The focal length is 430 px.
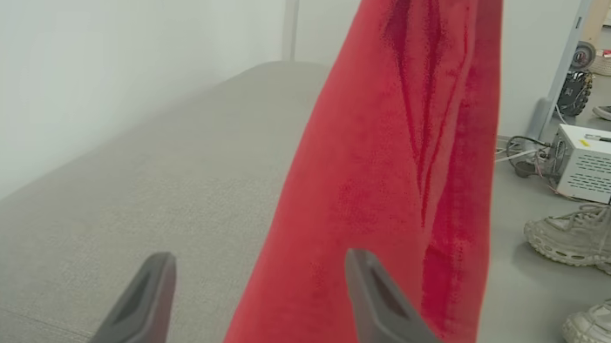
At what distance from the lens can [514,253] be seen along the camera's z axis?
1038mm

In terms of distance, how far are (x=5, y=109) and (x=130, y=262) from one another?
0.413 metres

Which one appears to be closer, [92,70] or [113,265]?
[113,265]

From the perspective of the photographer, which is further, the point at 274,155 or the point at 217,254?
the point at 274,155

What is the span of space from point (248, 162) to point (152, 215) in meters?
0.172

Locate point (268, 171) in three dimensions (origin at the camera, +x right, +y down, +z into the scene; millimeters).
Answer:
(-47, 0, 552)

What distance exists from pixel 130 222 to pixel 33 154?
37.6 centimetres

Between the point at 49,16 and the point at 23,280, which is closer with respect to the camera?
the point at 23,280

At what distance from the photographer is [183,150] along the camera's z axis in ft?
1.945

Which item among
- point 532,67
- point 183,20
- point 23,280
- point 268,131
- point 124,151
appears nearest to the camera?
point 23,280

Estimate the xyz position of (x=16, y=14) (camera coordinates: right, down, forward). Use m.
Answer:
(-0.407, -0.224, 0.590)

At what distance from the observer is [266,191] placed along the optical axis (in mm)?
498

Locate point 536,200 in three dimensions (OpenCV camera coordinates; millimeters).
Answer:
(676, 88, 1297)

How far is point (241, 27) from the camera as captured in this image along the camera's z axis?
116.4 centimetres

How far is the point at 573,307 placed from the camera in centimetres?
86.9

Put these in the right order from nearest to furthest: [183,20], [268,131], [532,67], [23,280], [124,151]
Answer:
1. [23,280]
2. [124,151]
3. [268,131]
4. [183,20]
5. [532,67]

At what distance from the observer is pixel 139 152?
1.888 ft

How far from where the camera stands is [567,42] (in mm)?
1406

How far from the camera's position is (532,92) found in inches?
58.55

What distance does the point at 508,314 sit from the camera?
84.3 centimetres

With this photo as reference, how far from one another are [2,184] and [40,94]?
0.156m

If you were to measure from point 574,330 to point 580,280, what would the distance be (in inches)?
9.41

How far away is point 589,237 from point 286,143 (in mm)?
763
